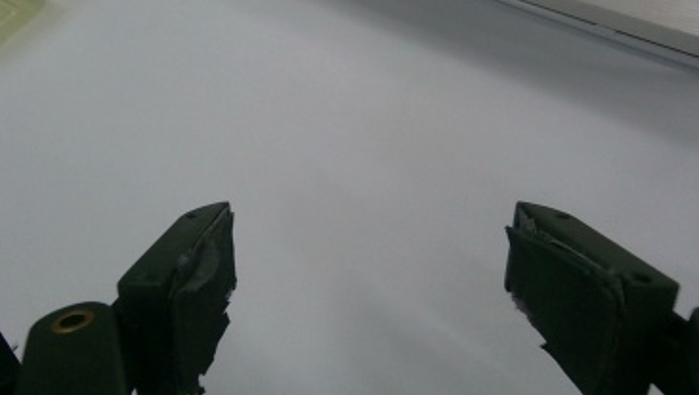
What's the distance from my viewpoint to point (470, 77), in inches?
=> About 8.7 inches from the camera.
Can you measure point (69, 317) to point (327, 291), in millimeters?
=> The distance is about 122 millimeters.
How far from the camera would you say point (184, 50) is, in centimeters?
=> Close to 26.9 centimeters.
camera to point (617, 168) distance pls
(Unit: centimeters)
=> 18.6 centimeters.
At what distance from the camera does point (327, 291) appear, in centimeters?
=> The camera is 18.0 centimeters from point (327, 291).
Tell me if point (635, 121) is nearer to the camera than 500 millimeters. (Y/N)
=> Y
